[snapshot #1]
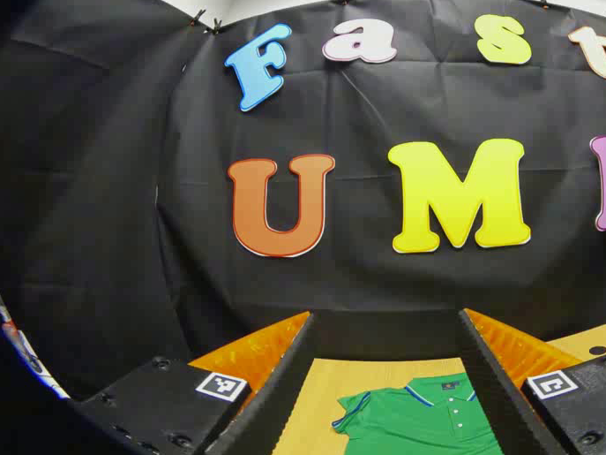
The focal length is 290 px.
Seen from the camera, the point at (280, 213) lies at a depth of 73 centimeters.
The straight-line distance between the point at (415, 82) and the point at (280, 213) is 53 centimeters.
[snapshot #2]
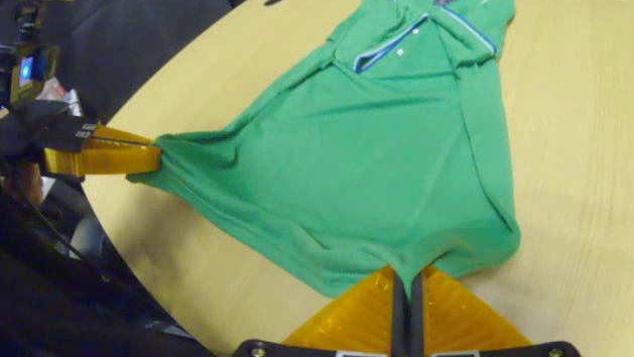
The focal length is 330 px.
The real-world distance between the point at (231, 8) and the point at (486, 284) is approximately 111 centimeters.
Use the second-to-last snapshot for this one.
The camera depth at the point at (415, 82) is 61 centimeters.
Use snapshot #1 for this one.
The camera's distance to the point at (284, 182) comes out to 72 centimeters.
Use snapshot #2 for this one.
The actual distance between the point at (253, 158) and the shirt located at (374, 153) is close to 14 centimeters.
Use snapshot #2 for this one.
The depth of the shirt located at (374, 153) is 30 centimeters.
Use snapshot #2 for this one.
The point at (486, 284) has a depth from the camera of 20 centimeters.
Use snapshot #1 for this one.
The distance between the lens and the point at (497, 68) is 52 centimeters.
